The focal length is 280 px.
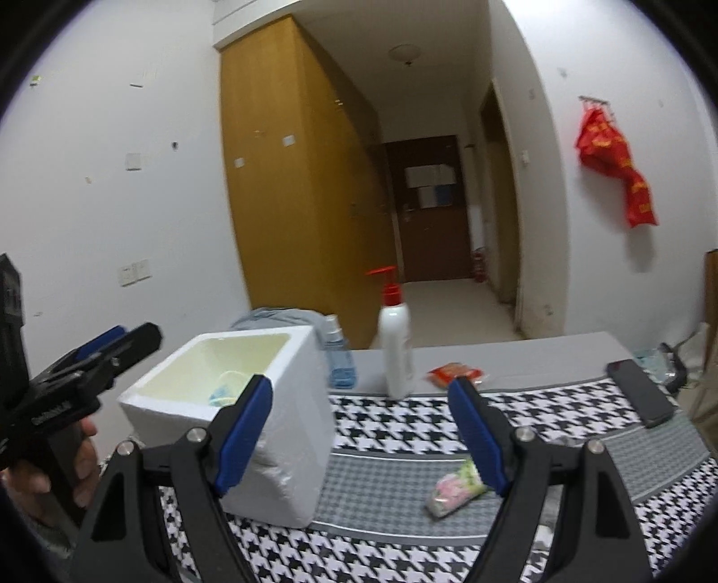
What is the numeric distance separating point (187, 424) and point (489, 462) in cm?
20.4

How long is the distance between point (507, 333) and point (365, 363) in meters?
1.915

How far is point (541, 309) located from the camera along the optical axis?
1.467 metres

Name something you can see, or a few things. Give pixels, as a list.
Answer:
- dark phone (642, 397)
- red wrapper (456, 372)

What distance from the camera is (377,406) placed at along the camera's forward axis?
0.399 meters

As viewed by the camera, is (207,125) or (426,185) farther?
(426,185)

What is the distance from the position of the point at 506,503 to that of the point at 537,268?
6.023 feet

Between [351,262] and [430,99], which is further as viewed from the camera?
[430,99]

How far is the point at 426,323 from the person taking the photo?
8.247 feet

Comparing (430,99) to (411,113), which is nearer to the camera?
(430,99)

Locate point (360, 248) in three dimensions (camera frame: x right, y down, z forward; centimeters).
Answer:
(0.4, -44.5, 213.5)

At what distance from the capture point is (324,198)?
4.925 feet

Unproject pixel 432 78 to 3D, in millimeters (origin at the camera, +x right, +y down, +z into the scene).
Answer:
(817, -2536, 2209)

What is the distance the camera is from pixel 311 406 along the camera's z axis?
0.273 m

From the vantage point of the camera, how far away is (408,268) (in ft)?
12.835

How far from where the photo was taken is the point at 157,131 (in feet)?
2.971

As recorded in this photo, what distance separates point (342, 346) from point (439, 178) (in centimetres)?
359.3

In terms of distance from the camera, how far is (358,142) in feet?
7.309
